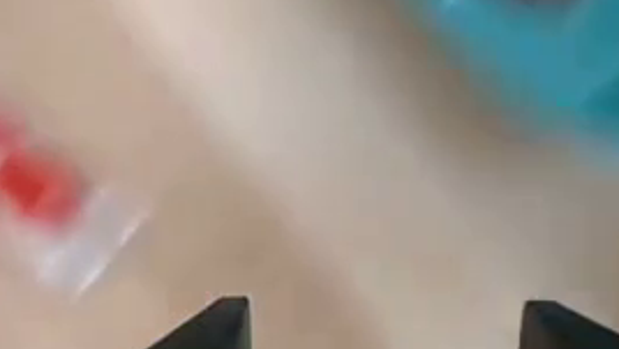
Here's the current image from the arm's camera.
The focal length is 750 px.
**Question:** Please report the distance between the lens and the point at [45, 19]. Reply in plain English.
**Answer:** The depth is 23.4 cm.

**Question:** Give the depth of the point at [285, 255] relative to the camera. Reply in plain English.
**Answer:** That's 23.4 cm.

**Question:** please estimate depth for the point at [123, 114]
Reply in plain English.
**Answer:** It's 23.4 cm away.

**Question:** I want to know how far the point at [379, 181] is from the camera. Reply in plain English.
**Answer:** The point at [379, 181] sits about 23.5 cm away.

